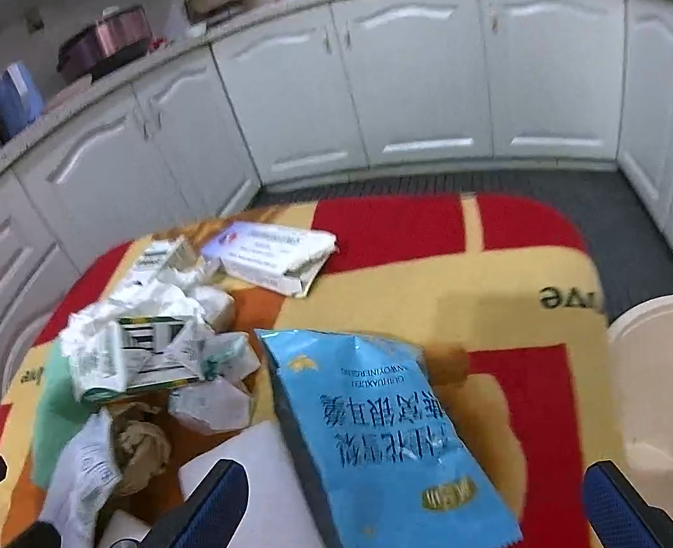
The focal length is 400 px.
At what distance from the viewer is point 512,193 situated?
3.960ft

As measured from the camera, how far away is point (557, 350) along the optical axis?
186 millimetres

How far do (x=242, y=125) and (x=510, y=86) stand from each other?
970 mm

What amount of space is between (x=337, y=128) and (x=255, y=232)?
46.43 inches

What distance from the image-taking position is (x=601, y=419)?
15.0 cm

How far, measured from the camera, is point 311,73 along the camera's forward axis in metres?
1.26

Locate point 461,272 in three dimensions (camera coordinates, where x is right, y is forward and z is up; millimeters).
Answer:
(80, 249, 2)

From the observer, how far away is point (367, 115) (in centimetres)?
133.3

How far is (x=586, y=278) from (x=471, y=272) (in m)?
0.08

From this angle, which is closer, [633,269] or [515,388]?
[515,388]

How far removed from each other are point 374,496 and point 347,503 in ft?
0.04

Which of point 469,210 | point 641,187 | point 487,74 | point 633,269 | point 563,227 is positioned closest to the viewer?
point 563,227

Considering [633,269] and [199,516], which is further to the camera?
[633,269]

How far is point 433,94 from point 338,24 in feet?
1.31

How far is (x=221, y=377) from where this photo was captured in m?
0.21

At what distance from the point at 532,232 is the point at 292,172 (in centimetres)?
138.6

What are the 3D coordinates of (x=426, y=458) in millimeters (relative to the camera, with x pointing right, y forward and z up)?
(33, 138, -71)

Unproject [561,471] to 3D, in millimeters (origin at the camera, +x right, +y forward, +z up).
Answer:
(97, 138, -84)

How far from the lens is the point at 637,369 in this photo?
28.5cm

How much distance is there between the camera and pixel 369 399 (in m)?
0.15

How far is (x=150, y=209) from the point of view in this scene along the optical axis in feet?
3.38

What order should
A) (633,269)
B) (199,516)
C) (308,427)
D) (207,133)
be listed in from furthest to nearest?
(207,133)
(633,269)
(308,427)
(199,516)

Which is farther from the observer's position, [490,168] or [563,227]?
[490,168]
